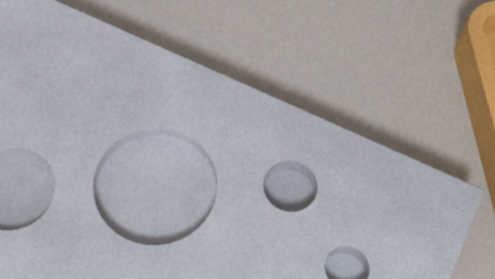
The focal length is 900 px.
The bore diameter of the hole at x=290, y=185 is 0.7 inches.
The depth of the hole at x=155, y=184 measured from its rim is 0.3 inches.
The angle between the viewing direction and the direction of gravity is 22 degrees.
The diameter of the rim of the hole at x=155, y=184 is 1.7 inches.
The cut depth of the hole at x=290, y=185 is 0.4 inches.
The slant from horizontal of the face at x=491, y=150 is 90 degrees.
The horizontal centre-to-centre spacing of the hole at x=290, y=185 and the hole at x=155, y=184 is 1.8 inches.
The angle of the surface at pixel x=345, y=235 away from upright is 90 degrees.
